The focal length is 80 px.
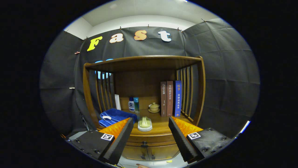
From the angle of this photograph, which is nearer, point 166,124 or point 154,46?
point 166,124

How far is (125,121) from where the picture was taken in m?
0.121

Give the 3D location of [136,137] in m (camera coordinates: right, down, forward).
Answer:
(-0.068, 0.272, 0.278)

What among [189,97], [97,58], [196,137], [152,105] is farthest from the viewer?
[97,58]

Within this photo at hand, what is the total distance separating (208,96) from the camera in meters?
0.685

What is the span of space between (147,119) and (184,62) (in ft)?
1.275

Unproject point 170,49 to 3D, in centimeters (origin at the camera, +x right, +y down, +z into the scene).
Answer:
(27.1, -60.3, 91.0)

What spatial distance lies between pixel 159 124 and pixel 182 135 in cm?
34.7

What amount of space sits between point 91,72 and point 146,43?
0.885 metres

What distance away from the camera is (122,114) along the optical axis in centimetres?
40.5

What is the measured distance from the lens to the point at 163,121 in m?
0.407

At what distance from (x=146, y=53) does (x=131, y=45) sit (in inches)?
9.87

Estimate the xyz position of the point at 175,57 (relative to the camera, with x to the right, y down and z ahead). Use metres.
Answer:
(0.091, -0.124, 0.248)

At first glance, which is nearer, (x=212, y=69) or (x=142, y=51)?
(x=212, y=69)

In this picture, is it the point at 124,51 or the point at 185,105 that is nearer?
the point at 185,105

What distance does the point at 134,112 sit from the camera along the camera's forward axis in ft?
1.823

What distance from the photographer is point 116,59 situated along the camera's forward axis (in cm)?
24.8

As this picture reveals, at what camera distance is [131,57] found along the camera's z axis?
0.248 m

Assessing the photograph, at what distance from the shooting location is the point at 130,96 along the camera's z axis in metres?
0.623

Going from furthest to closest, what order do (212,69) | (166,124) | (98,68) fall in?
(212,69) > (166,124) > (98,68)

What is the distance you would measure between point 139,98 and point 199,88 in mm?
468

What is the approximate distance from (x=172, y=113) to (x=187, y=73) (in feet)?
1.059

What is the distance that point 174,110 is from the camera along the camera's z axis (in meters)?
0.460
